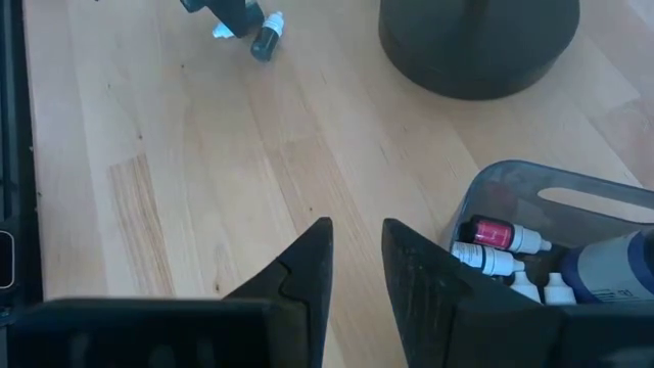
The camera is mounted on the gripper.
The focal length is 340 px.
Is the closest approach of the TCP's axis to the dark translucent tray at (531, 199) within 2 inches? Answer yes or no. no
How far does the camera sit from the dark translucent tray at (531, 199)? 7.2 inches from the camera.
